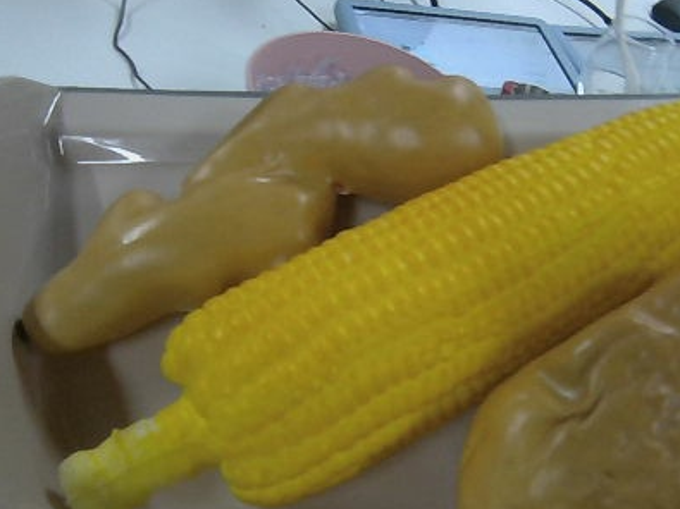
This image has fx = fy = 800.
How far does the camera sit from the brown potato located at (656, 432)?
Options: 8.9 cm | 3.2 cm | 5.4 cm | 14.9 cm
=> 14.9 cm
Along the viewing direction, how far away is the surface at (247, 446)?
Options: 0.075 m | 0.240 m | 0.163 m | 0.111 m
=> 0.163 m
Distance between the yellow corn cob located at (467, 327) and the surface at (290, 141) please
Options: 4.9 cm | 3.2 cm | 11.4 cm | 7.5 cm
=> 7.5 cm
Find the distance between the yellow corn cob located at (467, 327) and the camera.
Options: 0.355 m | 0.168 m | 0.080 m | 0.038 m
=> 0.168 m
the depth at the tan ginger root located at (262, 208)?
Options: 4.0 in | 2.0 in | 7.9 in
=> 7.9 in
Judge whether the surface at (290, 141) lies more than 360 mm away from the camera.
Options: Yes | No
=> No
